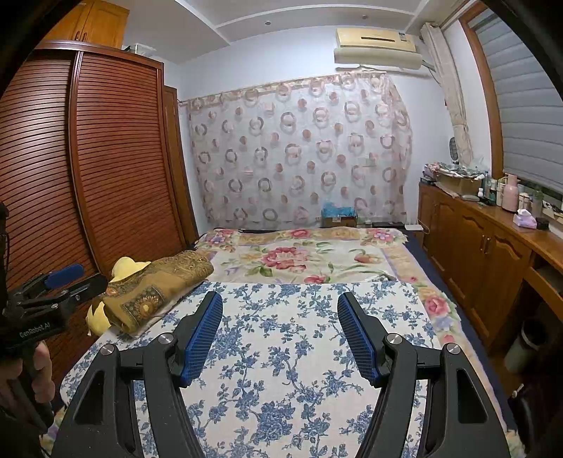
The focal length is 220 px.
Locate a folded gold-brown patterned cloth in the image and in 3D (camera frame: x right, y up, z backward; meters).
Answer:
(158,285), at (-0.316, -0.119, -0.496)

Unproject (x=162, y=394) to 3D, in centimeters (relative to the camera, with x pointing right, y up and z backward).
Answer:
(-4.2, -5.4, -5.4)

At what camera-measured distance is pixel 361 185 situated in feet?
6.641

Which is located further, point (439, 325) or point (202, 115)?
point (202, 115)

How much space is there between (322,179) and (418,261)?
51.72 inches

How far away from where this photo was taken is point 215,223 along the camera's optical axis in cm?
251.4

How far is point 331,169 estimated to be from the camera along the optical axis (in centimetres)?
205.1

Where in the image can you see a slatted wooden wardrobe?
(88, 176)

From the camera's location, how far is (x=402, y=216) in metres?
2.014

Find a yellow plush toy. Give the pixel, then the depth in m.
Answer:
[125, 266], 0.740 m

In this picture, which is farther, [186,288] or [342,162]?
[342,162]

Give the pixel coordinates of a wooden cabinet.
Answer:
[493,247]

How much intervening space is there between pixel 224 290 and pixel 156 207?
995 millimetres

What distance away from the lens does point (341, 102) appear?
1.753 m

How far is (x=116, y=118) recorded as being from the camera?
0.790 metres

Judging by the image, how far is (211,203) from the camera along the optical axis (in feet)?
7.960

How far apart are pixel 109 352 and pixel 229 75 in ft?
8.312

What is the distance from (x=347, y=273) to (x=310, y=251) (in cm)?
33.1

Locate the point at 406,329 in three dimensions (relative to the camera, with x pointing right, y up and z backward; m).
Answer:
(0.243, -0.177, -0.357)

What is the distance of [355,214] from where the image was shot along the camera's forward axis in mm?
2008

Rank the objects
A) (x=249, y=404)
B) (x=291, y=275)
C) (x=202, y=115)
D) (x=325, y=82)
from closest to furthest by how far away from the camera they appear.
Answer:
(x=249, y=404) < (x=291, y=275) < (x=325, y=82) < (x=202, y=115)
